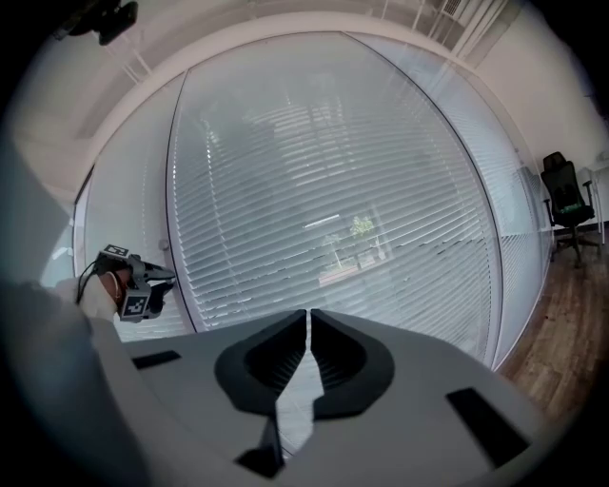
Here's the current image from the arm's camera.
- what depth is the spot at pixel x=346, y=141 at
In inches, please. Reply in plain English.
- The spot at pixel x=346, y=141 is at a depth of 13.7 in.
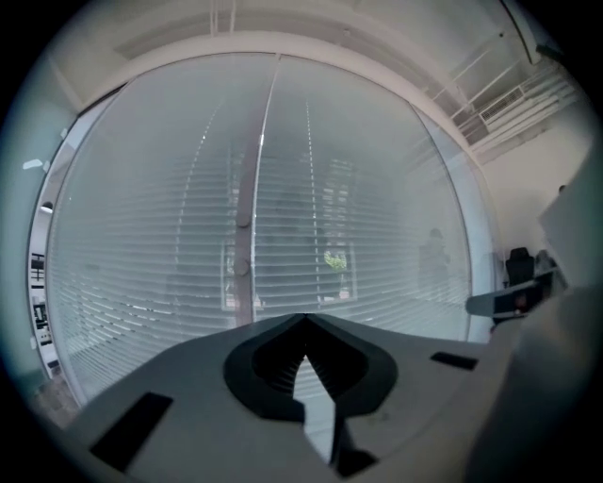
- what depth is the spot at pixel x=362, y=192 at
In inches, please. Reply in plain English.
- The spot at pixel x=362, y=192 is at a depth of 16.2 in.
